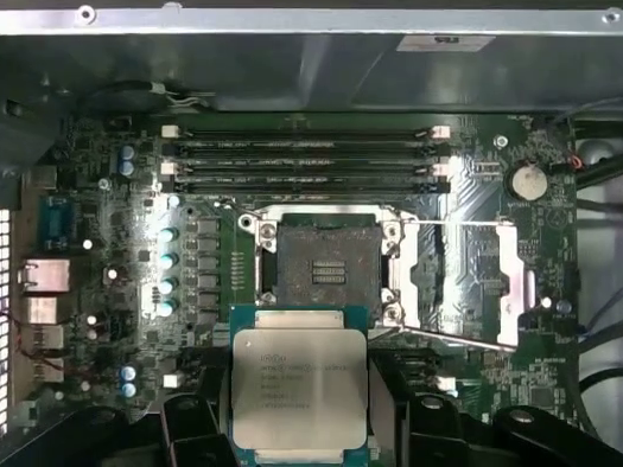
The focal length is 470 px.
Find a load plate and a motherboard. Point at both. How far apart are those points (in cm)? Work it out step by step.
Load plate: pixel (510, 301), depth ≈ 22.0 cm
Motherboard: pixel (108, 242), depth ≈ 27.1 cm
Gap across the image ≈ 20.9 cm
Depth gap = 27.1 − 22.0 = 5.1 cm
Total distance = √(gap across the image² + depth gap²) = √(20.9² + 5.1²) = 21.5 cm
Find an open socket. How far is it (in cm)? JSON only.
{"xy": [323, 269], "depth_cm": 26.7}
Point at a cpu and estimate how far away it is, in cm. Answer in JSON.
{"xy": [299, 384], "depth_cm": 14.5}
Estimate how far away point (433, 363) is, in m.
0.253
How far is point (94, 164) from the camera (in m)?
0.274
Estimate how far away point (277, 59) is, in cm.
16.0
